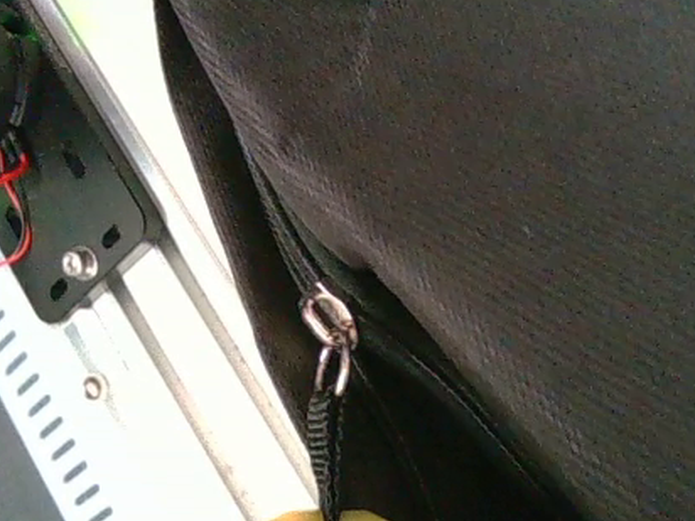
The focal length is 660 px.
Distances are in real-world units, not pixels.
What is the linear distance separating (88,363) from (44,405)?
32 millimetres

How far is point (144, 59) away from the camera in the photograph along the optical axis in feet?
0.821

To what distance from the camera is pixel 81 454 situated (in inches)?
10.47

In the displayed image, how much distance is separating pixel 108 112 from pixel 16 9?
0.198 ft

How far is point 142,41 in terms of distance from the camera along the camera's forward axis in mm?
251

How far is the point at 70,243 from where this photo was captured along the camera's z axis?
0.846ft

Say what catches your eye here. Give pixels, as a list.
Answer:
- backpack (599, 176)

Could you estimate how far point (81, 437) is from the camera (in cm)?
26.6

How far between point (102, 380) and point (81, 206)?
0.069 meters

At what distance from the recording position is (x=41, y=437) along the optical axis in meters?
0.275

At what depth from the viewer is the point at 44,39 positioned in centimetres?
26.4

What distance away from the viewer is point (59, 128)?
0.257 metres

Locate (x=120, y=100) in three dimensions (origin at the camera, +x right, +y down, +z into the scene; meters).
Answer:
(-0.087, -0.061, 0.255)

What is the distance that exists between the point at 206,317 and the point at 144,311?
30mm

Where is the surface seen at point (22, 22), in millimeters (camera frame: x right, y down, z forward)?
(-129, -94, 263)
